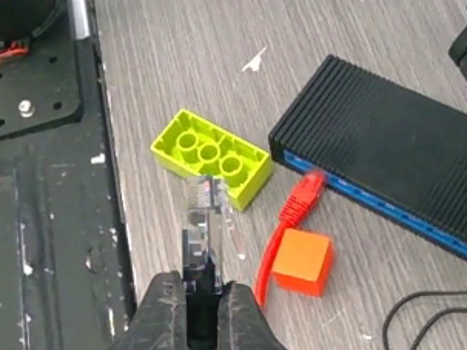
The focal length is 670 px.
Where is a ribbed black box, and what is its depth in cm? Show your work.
Position in the image: (413, 159)
Opposite edges: (380, 213), (438, 102)
Size in the image = sqrt((438 - 380)^2 + (213 - 102)^2) = 125 px
Real size: about 6.8 cm
Distance from the camera = focal length * real size / size in the image = 670 * 6.8 / 125 = 36.4 cm
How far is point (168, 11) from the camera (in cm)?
46.6
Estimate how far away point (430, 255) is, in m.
0.351
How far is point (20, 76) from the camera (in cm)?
45.4
